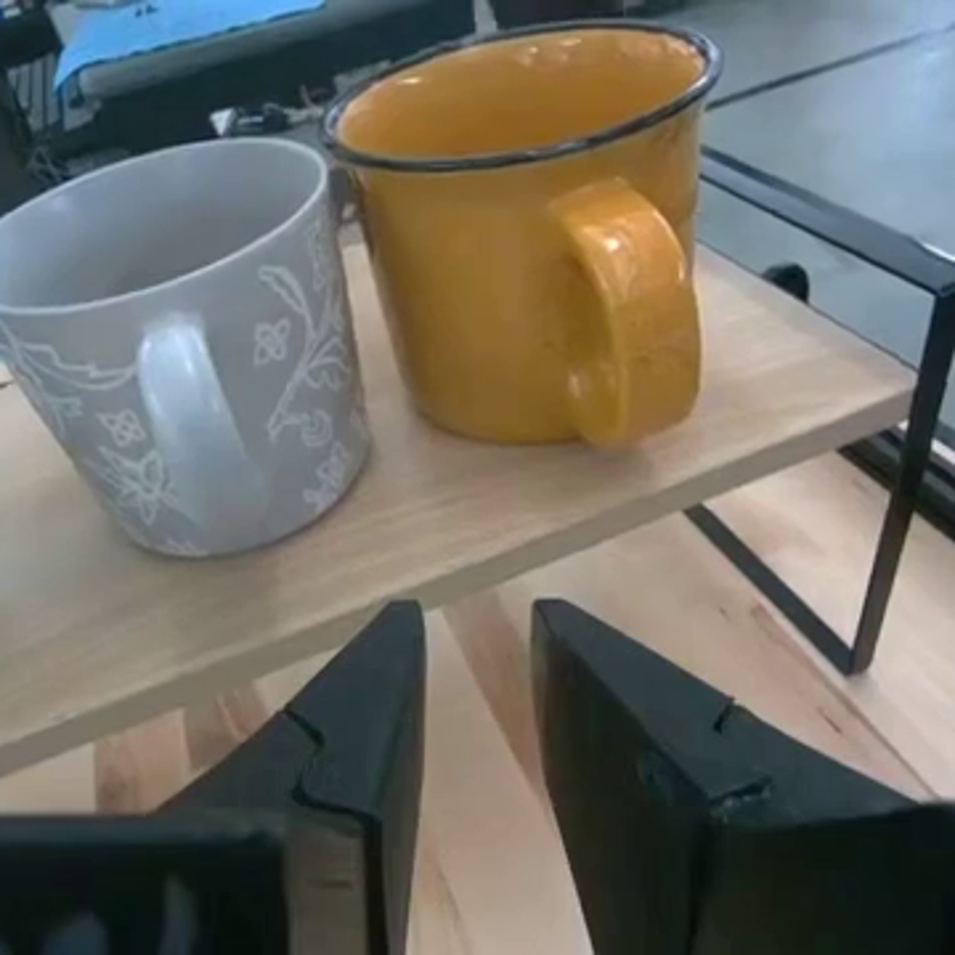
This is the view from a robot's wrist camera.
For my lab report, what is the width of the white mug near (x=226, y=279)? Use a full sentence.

Side to side, the width of the white mug near (x=226, y=279) is about 3.4 in.

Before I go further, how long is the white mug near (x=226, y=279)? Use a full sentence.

At full length, the white mug near (x=226, y=279) measures close to 4.9 in.

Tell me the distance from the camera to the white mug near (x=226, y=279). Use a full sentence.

The white mug near (x=226, y=279) is at a depth of 7.7 in.

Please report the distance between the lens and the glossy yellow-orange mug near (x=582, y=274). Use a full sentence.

Seen from the camera, the glossy yellow-orange mug near (x=582, y=274) lies at a depth of 8.4 in.

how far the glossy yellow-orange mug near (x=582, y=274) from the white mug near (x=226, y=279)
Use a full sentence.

The real-world distance between the glossy yellow-orange mug near (x=582, y=274) and the white mug near (x=226, y=279) is approximately 3.4 in.

